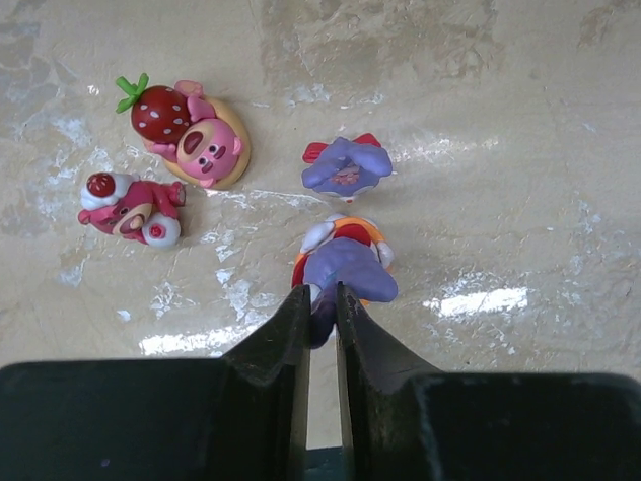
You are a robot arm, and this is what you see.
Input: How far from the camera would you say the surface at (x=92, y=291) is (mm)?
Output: 275 mm
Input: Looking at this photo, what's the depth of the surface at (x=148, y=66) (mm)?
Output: 261 mm
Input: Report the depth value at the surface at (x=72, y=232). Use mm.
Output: 275 mm
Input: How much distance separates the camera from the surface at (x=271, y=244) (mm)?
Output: 256 mm
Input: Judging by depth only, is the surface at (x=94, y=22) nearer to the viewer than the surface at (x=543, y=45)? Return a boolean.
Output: false
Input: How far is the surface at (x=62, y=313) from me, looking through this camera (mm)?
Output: 279 mm
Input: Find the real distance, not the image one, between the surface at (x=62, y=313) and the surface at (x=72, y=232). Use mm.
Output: 57 mm
